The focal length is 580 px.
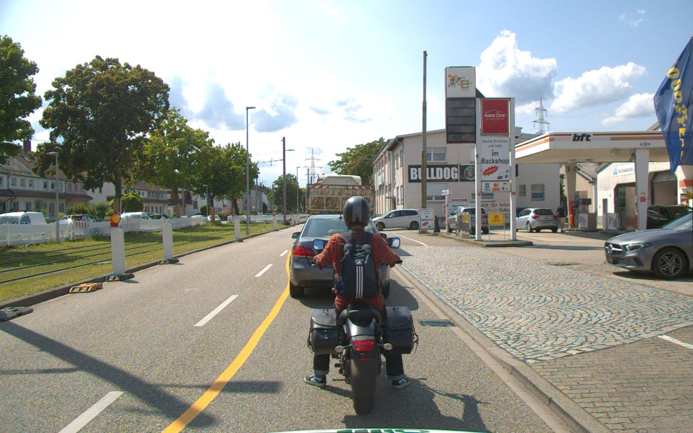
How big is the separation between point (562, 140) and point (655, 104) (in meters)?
12.0

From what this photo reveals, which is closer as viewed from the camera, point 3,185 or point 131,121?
point 131,121

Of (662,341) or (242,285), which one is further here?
(242,285)

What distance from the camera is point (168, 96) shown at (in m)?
41.3

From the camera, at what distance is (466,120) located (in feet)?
84.1

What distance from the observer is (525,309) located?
891cm

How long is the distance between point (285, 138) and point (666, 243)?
2374 inches

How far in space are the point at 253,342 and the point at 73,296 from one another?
638 centimetres

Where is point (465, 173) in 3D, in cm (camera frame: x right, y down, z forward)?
(966, -326, 4981)

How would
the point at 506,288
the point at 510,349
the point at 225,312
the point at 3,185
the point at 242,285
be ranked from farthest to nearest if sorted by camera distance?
the point at 3,185 → the point at 242,285 → the point at 506,288 → the point at 225,312 → the point at 510,349

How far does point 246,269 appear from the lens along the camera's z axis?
50.9 feet

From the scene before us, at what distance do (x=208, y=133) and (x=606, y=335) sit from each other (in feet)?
189

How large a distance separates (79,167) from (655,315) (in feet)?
123

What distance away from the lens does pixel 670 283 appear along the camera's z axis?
11234 millimetres

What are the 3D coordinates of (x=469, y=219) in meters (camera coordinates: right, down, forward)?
(6.98, 0.40, 34.84)

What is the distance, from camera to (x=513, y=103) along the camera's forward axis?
25.6 meters

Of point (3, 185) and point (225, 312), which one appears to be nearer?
point (225, 312)

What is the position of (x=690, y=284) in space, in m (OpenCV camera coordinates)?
(6.41, 1.28, 11.05)

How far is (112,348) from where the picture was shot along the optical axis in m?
6.78

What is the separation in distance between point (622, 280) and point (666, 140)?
6636 millimetres

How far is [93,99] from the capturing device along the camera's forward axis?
38.8 m

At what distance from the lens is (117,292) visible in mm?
11982

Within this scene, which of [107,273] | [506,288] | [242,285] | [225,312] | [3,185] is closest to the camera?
[225,312]
